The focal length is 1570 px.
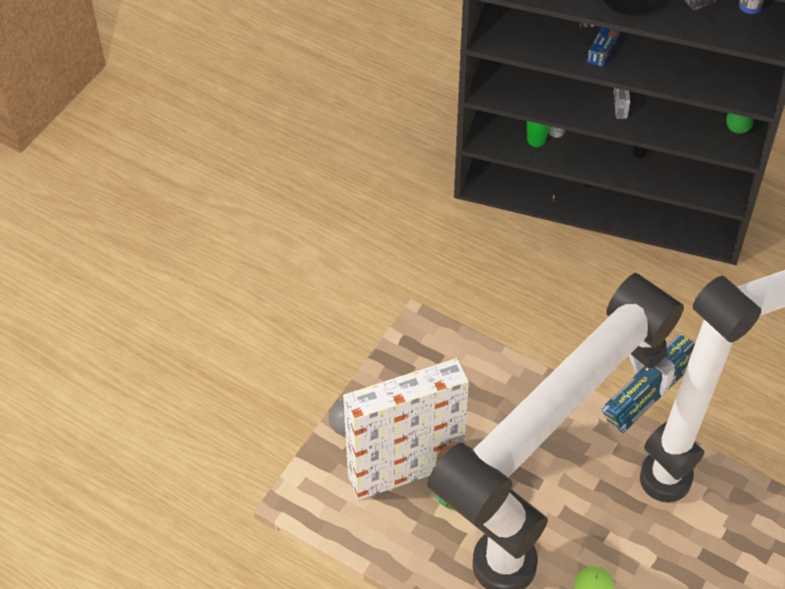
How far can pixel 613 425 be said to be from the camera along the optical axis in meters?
2.756

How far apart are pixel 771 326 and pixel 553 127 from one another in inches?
30.41

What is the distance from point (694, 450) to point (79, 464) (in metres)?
1.731

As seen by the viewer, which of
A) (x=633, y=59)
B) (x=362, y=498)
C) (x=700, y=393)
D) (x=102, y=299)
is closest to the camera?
(x=700, y=393)

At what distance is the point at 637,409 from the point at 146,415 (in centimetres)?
156.7

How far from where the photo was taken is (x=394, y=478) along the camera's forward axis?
277.0cm

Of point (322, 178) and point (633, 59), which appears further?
point (322, 178)

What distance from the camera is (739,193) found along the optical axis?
4046mm

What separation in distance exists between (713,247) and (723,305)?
1861mm

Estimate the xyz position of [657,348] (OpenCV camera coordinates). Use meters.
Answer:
(0.442, 0.089, 2.606)

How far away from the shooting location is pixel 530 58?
380.5cm

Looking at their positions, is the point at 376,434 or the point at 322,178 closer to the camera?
the point at 376,434

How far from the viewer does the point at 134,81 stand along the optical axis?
4553 mm

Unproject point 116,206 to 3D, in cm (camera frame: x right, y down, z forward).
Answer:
(-75.6, -24.0, 429.0)

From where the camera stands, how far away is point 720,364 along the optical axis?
2.470 m

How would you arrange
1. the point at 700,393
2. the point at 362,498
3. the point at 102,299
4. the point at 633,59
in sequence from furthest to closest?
the point at 102,299, the point at 633,59, the point at 362,498, the point at 700,393

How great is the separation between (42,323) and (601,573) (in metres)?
1.950

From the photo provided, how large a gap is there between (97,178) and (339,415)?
1780 mm

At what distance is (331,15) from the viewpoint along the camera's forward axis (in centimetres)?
470.4

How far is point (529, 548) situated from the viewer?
2.581 meters

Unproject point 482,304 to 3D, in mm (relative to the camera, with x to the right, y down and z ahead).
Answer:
(235, 27, 4098)

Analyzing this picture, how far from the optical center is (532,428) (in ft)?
7.627

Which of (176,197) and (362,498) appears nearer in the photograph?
(362,498)
